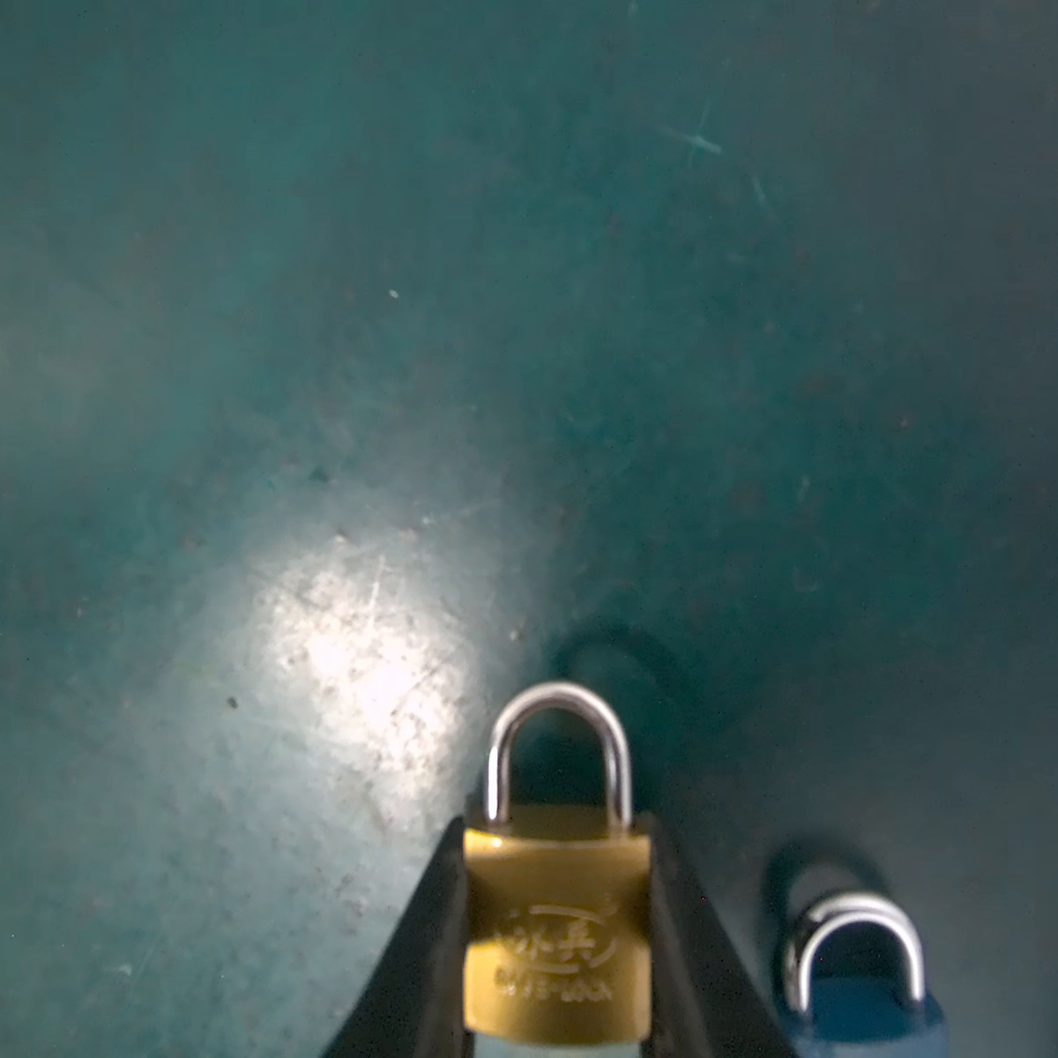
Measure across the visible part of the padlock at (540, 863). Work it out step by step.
Real size: about 2.5 cm
Endpoints: (465, 863), (649, 863)
Apparent size = 649 - 465 = 184 px
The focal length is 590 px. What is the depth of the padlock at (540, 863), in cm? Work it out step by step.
Distance from the camera = focal length * real size / apparent size = 590 * 2.5 / 184 = 8.0 cm
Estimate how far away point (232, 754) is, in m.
0.103
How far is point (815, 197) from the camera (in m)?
0.085
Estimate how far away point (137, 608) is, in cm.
10.1
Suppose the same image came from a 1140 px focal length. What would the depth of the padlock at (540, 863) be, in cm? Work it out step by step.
Distance from the camera = focal length * real size / apparent size = 1140 * 2.5 / 184 = 15.5 cm
